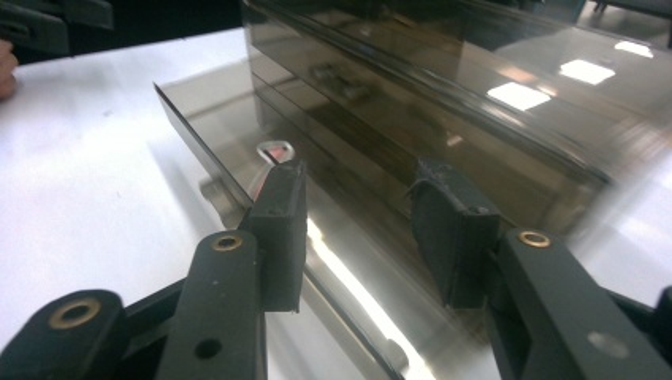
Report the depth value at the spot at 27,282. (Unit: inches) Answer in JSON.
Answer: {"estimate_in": 7.2}
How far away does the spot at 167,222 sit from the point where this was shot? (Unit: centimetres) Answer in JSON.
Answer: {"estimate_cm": 21.6}
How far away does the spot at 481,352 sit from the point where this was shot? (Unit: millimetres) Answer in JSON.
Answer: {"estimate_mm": 159}
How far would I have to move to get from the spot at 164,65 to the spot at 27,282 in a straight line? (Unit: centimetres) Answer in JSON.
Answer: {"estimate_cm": 29.0}
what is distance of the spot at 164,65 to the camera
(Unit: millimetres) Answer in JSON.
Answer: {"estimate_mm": 396}
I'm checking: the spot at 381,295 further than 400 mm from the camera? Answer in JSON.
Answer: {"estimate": false}
